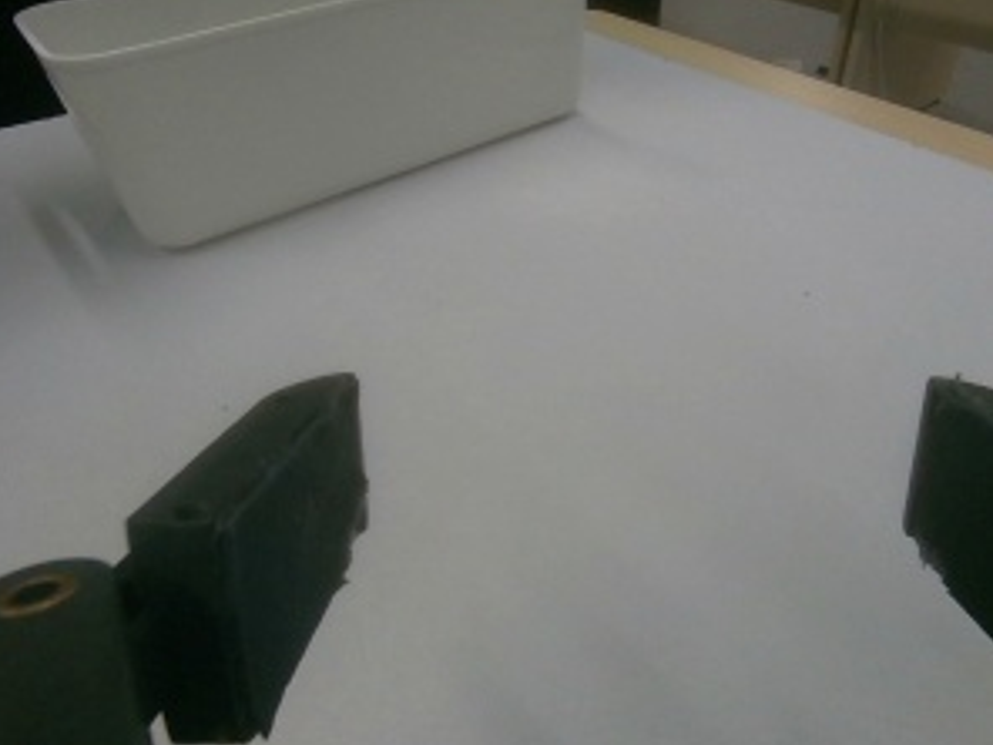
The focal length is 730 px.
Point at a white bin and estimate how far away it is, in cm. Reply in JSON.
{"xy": [270, 82], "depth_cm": 32.9}
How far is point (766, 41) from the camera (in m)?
2.03
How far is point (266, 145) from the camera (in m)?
0.34
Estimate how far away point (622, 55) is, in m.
0.54
